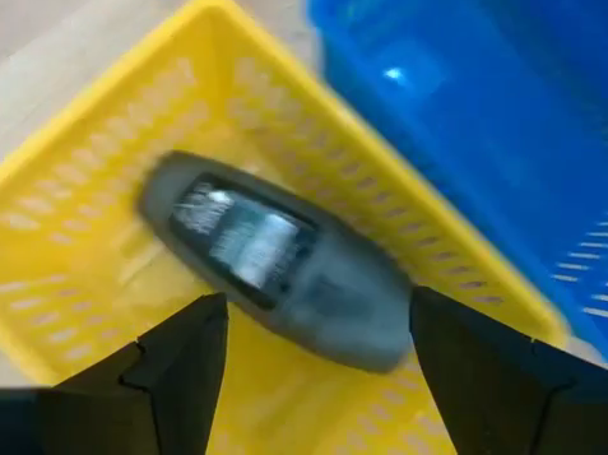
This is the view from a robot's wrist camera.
(1) Can you tell me the distance from the gripper's fingers to the dark grey bottle at (275, 270)?
A. 1.7 in
B. 1.0 in
Solution: B
